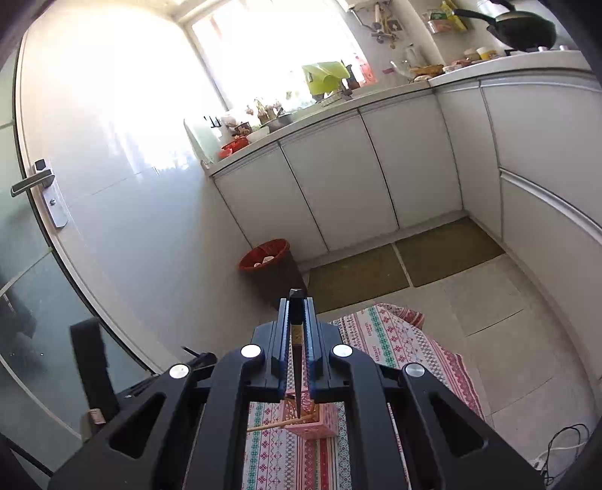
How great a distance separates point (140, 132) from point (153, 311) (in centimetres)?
70.1

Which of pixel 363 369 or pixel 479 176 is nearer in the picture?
pixel 363 369

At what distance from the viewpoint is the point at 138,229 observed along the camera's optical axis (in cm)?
63.3

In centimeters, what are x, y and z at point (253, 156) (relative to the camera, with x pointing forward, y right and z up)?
(105.2, -21.2, 44.7)

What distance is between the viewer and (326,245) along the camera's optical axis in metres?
1.256

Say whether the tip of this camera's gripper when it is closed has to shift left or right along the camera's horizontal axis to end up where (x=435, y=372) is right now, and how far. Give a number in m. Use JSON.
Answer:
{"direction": "right", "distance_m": 0.266}

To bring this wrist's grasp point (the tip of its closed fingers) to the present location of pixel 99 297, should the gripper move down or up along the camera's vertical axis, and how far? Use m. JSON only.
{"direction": "down", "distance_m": 0.070}

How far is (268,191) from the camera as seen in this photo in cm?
113.5

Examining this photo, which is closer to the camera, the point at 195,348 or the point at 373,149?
the point at 195,348

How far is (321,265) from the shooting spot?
1343 mm

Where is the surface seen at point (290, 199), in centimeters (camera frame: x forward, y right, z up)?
(114.2, -3.4, 24.8)

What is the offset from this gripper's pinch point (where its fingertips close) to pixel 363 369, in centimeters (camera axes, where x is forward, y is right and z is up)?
(-6.3, 2.1, -0.3)

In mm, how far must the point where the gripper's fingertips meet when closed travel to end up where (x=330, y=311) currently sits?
927

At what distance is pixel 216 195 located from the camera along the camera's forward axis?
1136 millimetres

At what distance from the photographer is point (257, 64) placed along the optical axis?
1311mm

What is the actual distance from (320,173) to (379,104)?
0.442 m

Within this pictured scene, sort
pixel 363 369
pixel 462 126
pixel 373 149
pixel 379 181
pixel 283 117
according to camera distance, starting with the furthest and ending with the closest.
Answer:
pixel 283 117
pixel 379 181
pixel 373 149
pixel 462 126
pixel 363 369

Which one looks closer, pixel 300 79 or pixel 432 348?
pixel 432 348

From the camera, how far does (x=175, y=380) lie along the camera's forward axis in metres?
0.058

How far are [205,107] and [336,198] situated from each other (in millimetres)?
1057

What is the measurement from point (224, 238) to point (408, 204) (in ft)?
3.083

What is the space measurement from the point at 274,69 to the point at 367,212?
4.106 ft

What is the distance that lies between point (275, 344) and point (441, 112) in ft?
3.952

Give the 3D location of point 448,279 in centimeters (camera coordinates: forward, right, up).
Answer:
(82.0, 63.5, -13.0)

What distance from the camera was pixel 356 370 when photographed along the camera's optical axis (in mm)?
66

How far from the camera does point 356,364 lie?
6.9cm

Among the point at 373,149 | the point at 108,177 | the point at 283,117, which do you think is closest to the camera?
the point at 108,177
